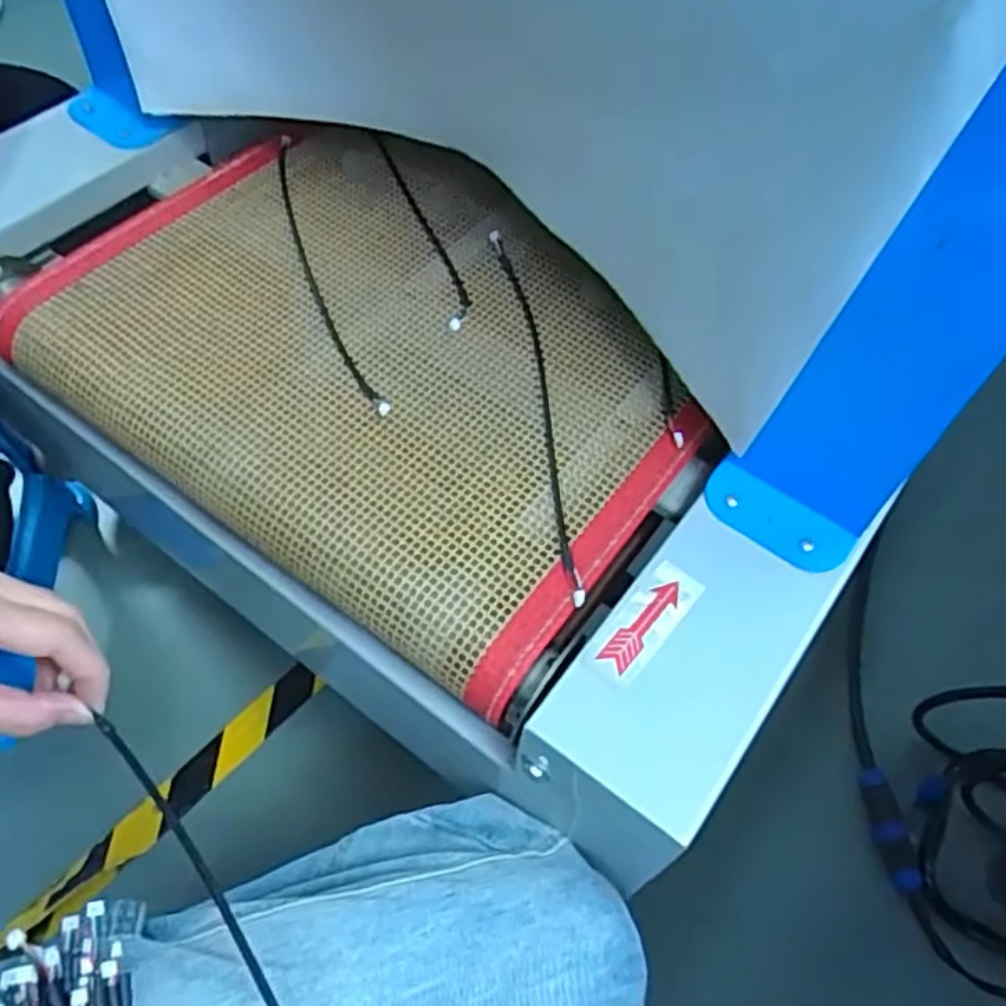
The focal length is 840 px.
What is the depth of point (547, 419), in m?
0.485
